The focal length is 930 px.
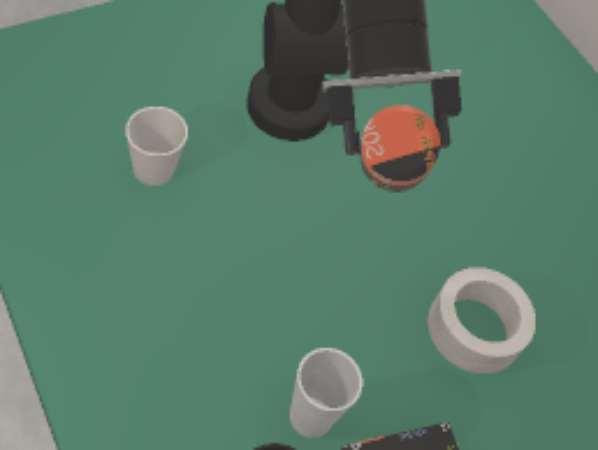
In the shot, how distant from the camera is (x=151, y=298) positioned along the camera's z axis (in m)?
1.06

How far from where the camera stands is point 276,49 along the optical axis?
3.552 feet

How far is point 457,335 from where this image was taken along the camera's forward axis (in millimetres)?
1055

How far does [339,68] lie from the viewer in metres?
1.12

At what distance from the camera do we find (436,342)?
1091mm

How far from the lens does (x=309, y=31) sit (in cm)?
108.2

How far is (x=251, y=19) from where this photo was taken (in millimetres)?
1320
